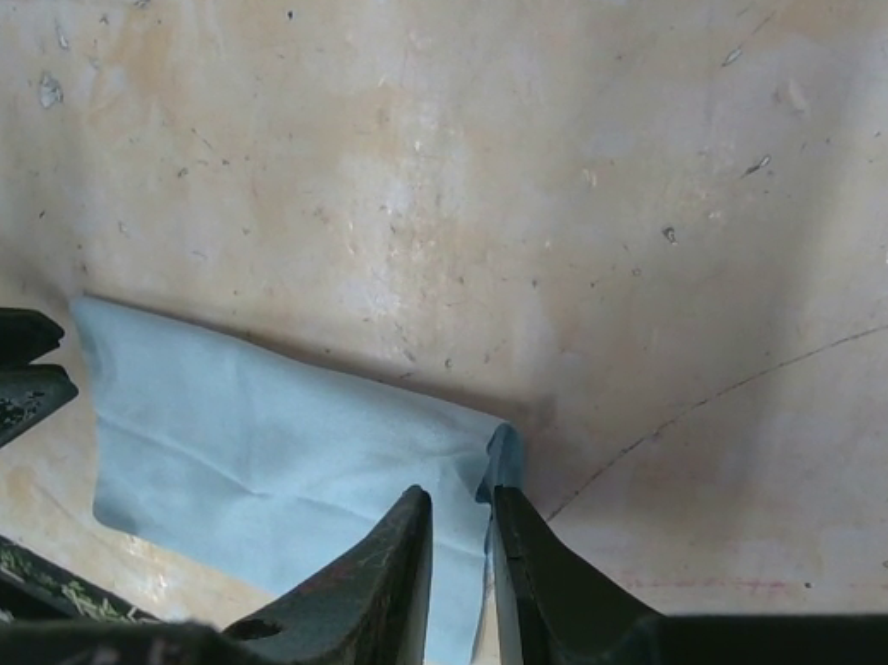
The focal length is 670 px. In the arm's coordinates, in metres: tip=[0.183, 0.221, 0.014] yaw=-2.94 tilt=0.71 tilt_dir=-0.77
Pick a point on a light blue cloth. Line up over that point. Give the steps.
Light blue cloth: at (248, 460)
Going straight down, the gripper lands at: (471, 492)
Gap right in the picture: about -0.066 m
Gap up in the picture: about -0.005 m, ignoring height (the point only appears above the landing spot because of the viewpoint)
Picture right, in the arm's axes = (cos(yaw), sin(yaw)) = (cos(-2.94), sin(-2.94)) = (-0.980, -0.200)
Picture up, in the arm's axes = (-sin(yaw), cos(yaw)) = (0.200, -0.980)
Move = gap right * picture right + gap up * picture up = -0.066 * (-0.980, -0.200) + (-0.005) * (0.200, -0.980) = (0.064, 0.018) m
New position = tip + move = (0.183, 0.221) + (0.064, 0.018) = (0.247, 0.239) m
Length of the move = sqrt(0.064^2 + 0.018^2) = 0.066 m
Already lined up (within 0.02 m)? 0.066 >= 0.02, so no
